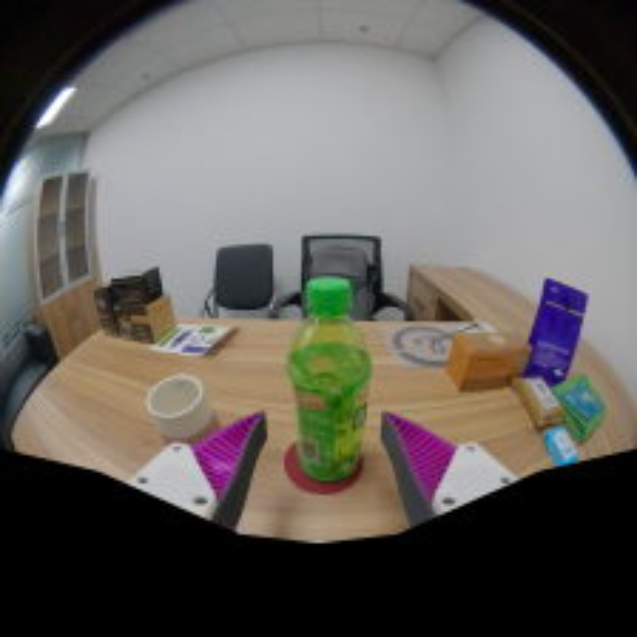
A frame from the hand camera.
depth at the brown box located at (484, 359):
0.32 meters
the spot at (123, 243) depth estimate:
1.53 meters
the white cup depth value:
0.27 meters
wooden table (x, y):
(115, 393)
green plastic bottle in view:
yes
